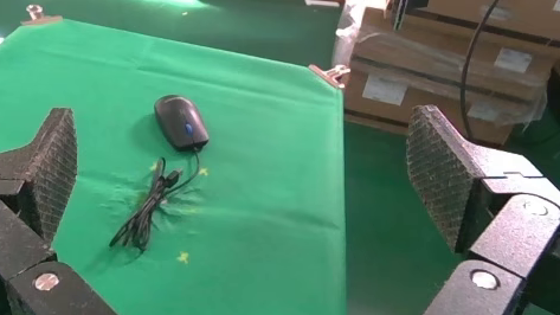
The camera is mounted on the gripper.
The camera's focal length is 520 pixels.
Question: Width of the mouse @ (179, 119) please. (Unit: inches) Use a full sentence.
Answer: A gripper closing on the mouse @ (179, 119) needs an opening of about 2.3 inches.

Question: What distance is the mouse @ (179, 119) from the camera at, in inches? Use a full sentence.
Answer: The distance from the camera to the mouse @ (179, 119) is 28.1 inches.

